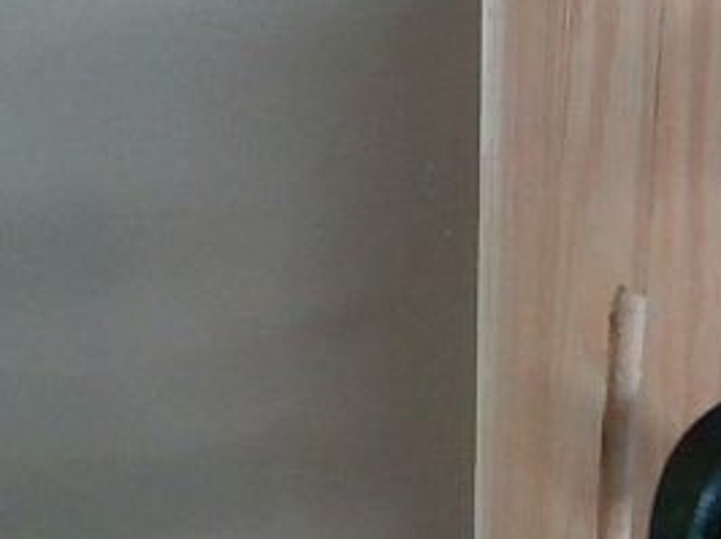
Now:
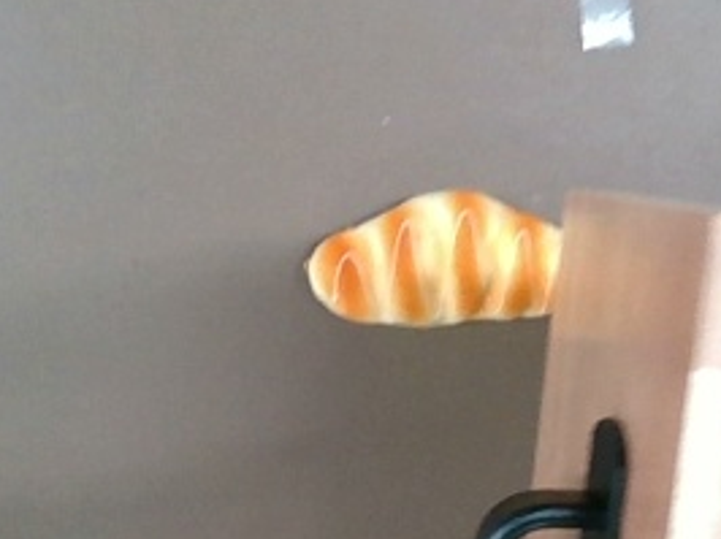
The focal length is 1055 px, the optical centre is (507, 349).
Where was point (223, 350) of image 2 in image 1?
out of view
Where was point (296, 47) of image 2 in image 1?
out of view
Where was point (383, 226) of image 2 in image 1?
out of view
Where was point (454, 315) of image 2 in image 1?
out of view
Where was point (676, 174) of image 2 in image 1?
out of view
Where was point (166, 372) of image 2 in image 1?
out of view
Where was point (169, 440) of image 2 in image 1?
out of view
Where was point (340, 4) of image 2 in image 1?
out of view
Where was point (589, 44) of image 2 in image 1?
out of view
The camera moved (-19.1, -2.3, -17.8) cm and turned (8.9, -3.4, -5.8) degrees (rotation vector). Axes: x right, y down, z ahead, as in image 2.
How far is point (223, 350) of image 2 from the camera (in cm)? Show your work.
Same point in image 1: out of view, so can't triangulate
Estimated depth ≈ 50.8 cm
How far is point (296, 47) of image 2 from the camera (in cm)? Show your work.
Same point in image 1: out of view, so can't triangulate
Estimated depth ≈ 49.0 cm
